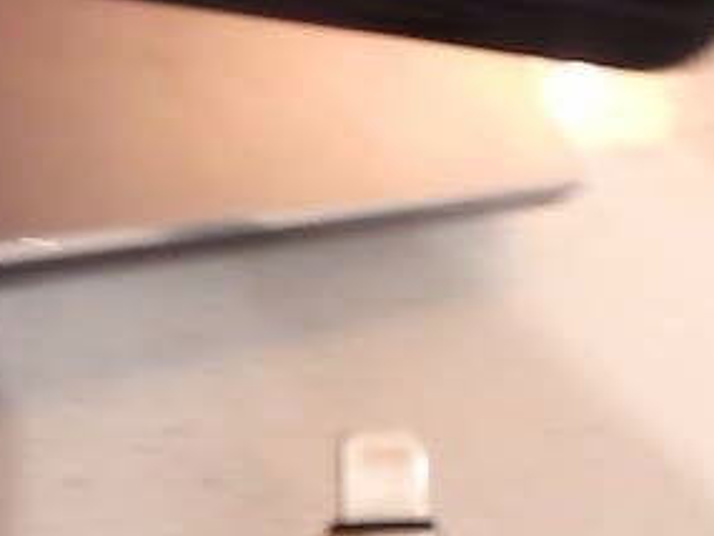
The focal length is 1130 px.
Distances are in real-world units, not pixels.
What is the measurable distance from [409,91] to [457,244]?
4.1cm

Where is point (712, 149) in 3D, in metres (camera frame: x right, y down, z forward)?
(0.131, -0.045, 0.416)

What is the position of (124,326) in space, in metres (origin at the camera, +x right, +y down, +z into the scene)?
(-0.041, 0.011, 0.211)

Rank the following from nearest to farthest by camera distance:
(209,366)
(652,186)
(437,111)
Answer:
(209,366)
(437,111)
(652,186)

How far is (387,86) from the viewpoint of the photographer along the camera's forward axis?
26.2 centimetres

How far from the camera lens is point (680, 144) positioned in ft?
1.314

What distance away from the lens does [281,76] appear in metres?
0.241

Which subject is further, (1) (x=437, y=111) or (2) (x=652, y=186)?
(2) (x=652, y=186)

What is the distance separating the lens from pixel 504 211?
0.280 metres

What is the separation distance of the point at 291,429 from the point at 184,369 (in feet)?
0.078

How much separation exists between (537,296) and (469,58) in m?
0.062

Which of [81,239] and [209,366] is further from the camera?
[209,366]

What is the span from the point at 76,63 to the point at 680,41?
0.411 ft

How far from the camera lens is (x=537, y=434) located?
0.267 m

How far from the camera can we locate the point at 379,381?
0.243 metres

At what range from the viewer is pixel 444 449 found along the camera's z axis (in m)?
0.245

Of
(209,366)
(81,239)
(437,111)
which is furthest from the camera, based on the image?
(437,111)

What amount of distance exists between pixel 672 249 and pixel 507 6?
0.268 meters

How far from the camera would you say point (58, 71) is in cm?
20.5

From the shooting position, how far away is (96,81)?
0.209 metres

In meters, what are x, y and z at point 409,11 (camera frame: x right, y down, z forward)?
(0.005, -0.022, 0.103)

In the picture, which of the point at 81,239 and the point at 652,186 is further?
the point at 652,186

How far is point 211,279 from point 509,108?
0.100 meters
